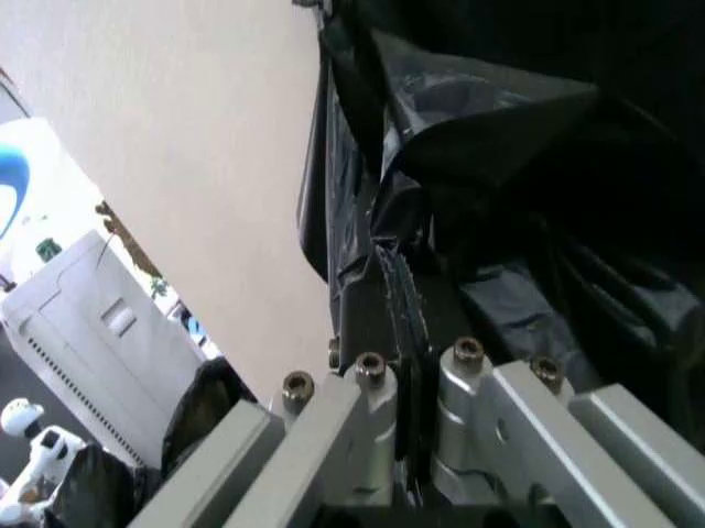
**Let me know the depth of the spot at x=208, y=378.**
110.2 cm

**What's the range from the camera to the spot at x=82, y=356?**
105.2 cm

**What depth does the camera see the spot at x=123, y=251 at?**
118.2 cm

